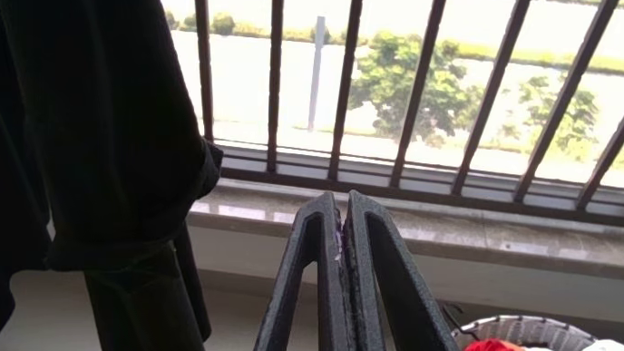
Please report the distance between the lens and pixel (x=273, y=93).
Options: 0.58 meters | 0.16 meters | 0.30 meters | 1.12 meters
1.12 meters
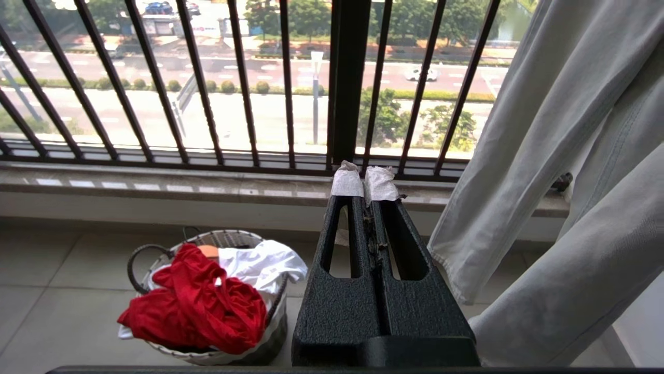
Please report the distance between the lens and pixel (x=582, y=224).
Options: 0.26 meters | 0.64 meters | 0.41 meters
0.41 meters
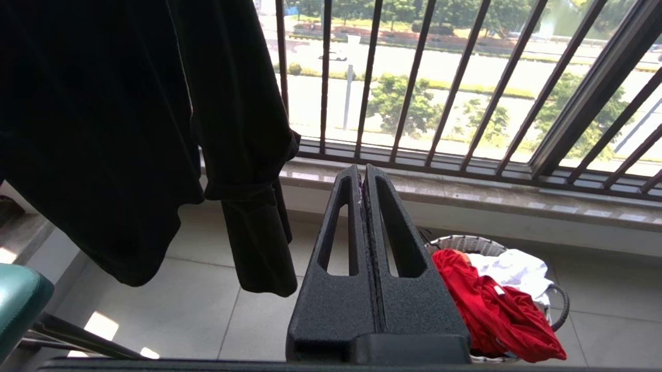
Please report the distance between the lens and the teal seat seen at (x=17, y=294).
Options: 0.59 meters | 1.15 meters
0.59 meters
